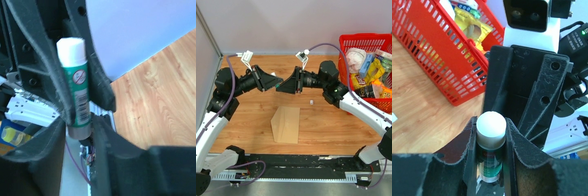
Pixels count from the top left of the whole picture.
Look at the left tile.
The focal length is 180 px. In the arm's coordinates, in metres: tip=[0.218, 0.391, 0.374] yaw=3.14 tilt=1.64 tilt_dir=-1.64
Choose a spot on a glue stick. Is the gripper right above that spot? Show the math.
Glue stick: pixel (79, 94)
Going straight down, the gripper lands at: (72, 118)
Error right in the picture ≈ 0.028 m
Error up in the picture ≈ -0.008 m, ignoring height (the point only appears above the landing spot because of the viewpoint)
Picture right, in the arm's axes = (cos(yaw), sin(yaw)) = (cos(3.14), sin(3.14)) = (-1.000, 0.002)
Picture up, in the arm's axes = (-sin(yaw), cos(yaw)) = (-0.002, -1.000)
Move = error right × picture right + error up × picture up = 0.028 × (-1.000, 0.002) + (-0.008) × (-0.002, -1.000) = (-0.028, 0.008) m
Goal = tip + move = (0.218, 0.391) + (-0.028, 0.008) = (0.190, 0.399) m
Length of the move = √((-0.028)² + 0.008²) = 0.029 m
Lined up (within 0.02 m)? 0.029 ≥ 0.02, so no
